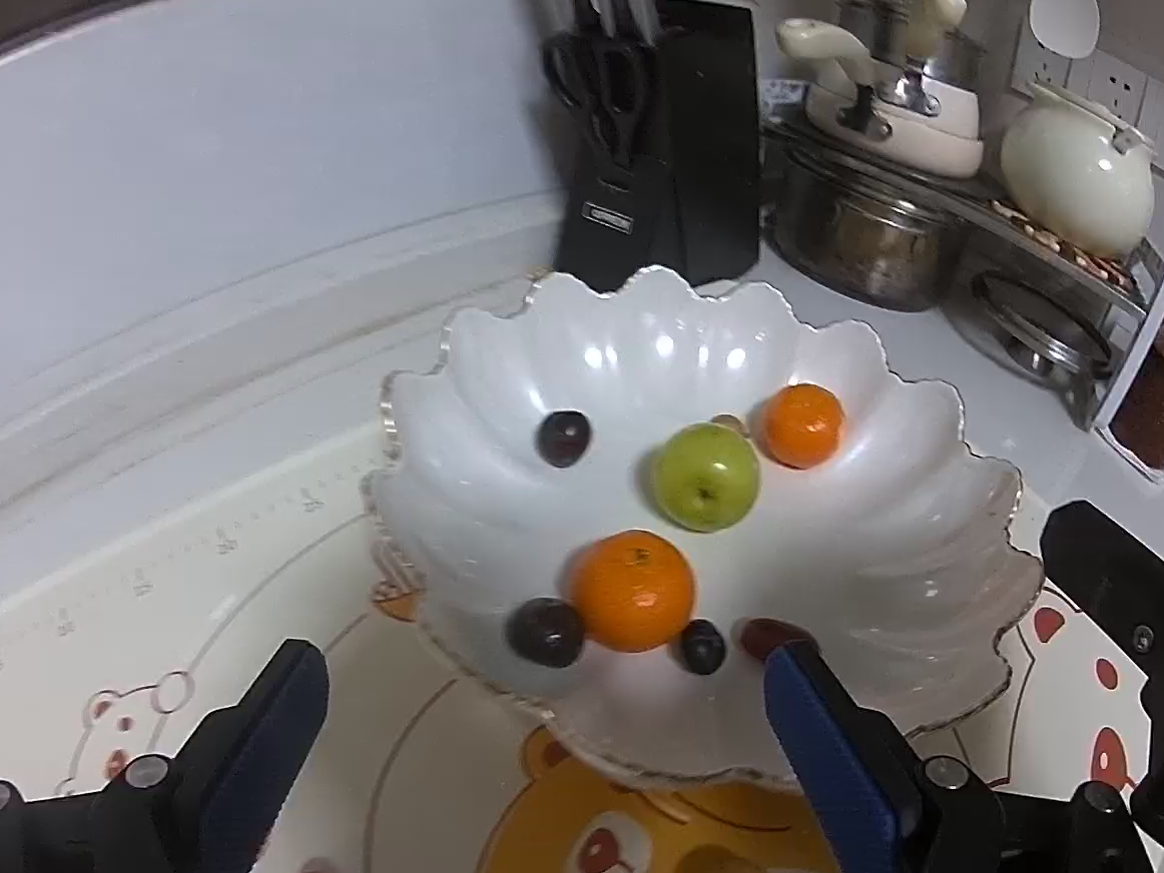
Query: Someone says the black knife block seen at (683, 208) is nearer to the camera than the dark blueberry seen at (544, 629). Are they right?
A. yes B. no
Result: B
Query: Which of the dark blueberry or the black knife block seen at (683, 208) would a wiper moving downward from the image's top border reach sooner?
A. the black knife block B. the dark blueberry
Result: A
Query: When painting this scene from back to front, would the black knife block seen at (683, 208) be painted before the dark blueberry?
A. no B. yes
Result: B
